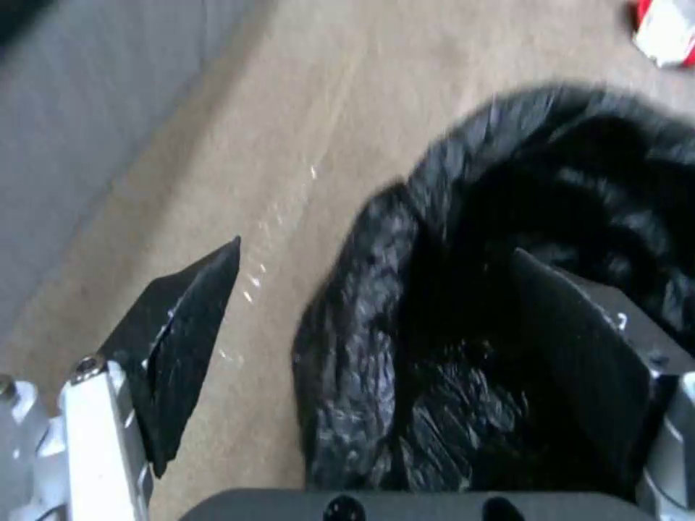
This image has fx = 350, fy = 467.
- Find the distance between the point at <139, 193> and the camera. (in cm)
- 48.3 cm.
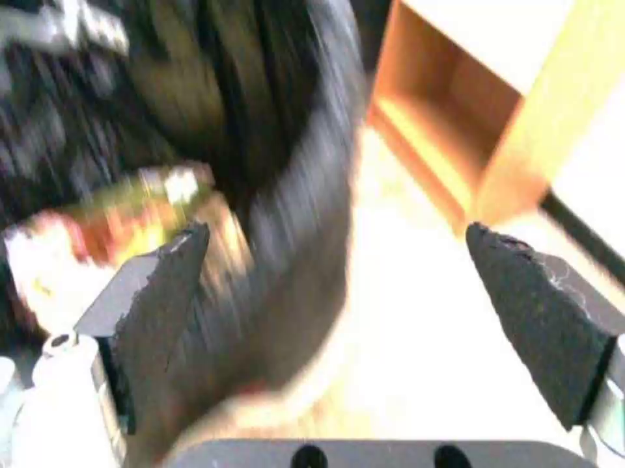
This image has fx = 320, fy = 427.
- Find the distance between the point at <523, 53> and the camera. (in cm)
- 53.4 cm.
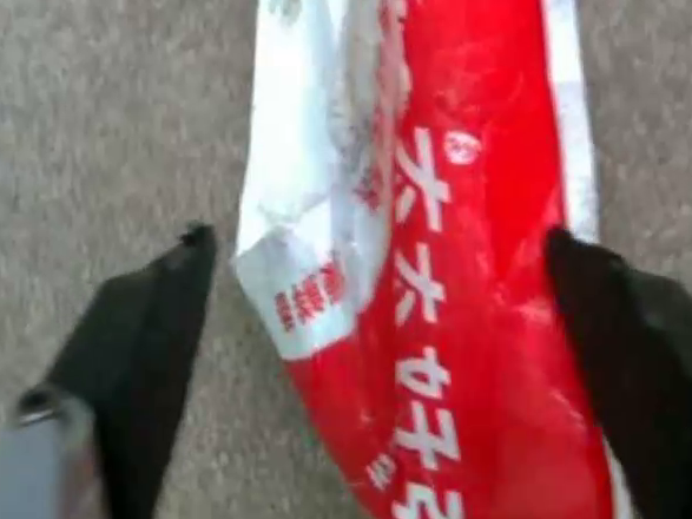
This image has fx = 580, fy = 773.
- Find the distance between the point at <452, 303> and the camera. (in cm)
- 13.1 cm.
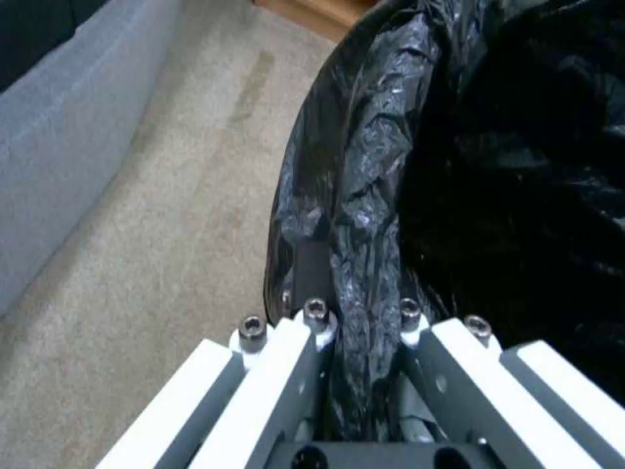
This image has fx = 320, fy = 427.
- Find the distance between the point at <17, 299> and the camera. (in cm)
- 41.5 cm.
